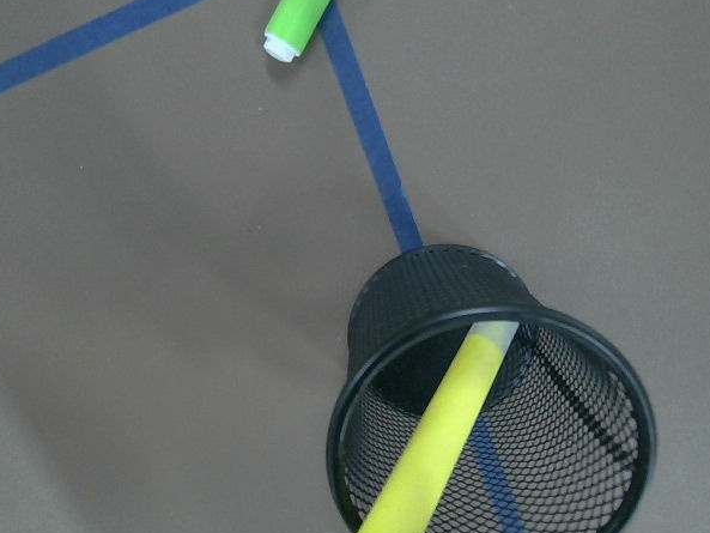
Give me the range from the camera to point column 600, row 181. about 0.229 metres
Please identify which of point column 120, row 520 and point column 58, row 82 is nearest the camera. point column 58, row 82
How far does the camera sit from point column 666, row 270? about 0.237 metres
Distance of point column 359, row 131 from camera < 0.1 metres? no
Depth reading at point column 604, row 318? about 0.243 metres
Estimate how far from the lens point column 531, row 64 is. about 0.218 metres
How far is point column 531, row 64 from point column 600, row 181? about 0.055 metres
